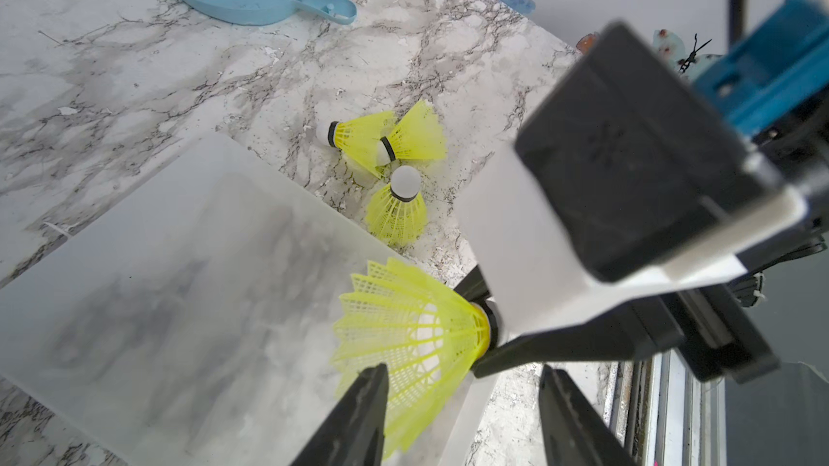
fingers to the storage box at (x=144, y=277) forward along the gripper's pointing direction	13.6 cm.
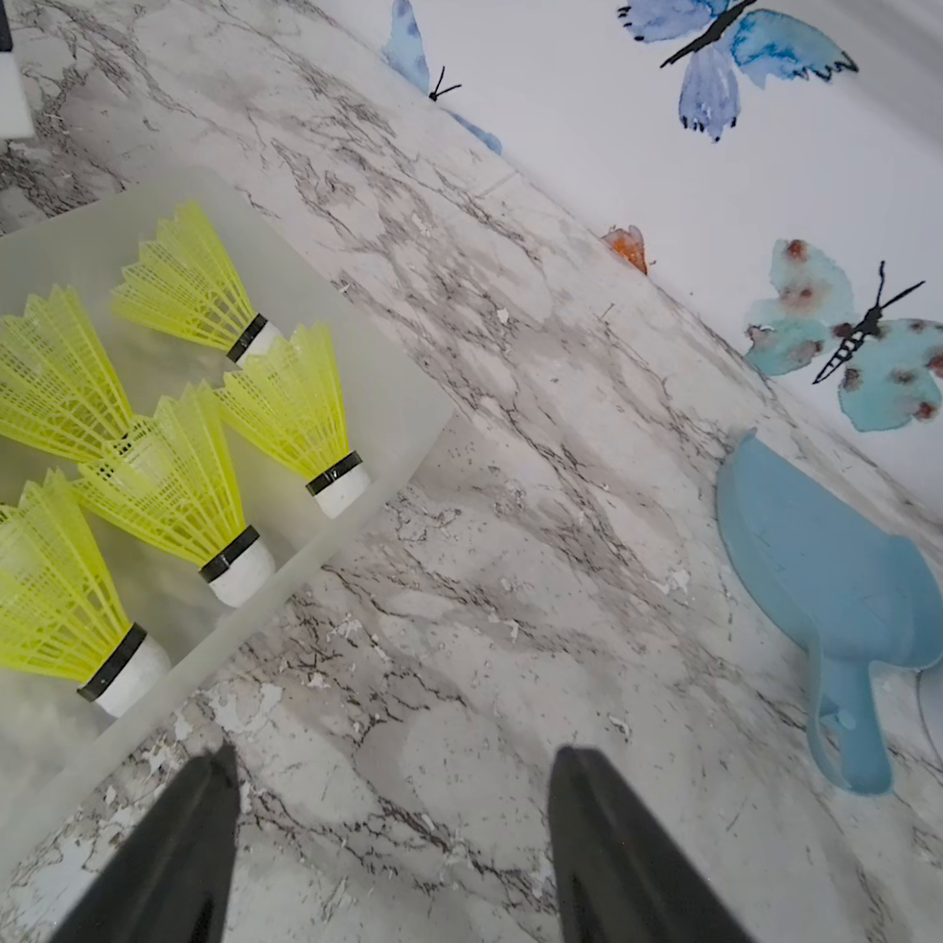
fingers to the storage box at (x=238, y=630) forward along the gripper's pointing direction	12.0 cm.
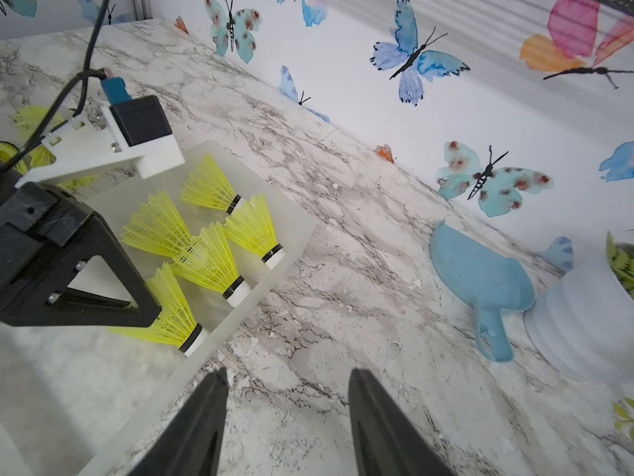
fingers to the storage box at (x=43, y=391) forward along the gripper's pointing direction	6.9 cm.
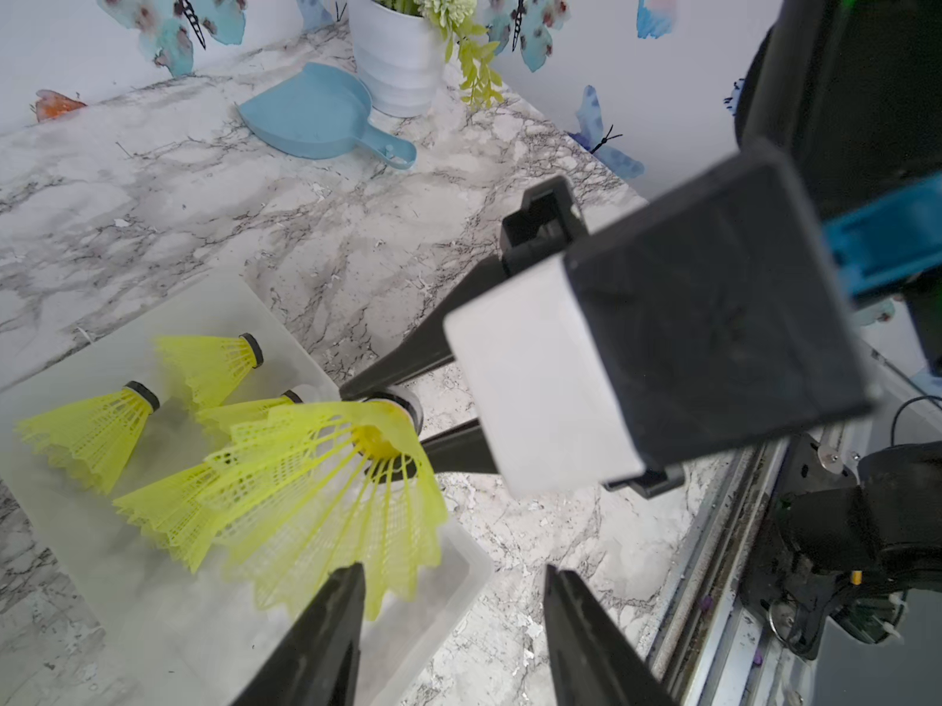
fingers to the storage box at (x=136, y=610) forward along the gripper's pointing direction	9.7 cm.
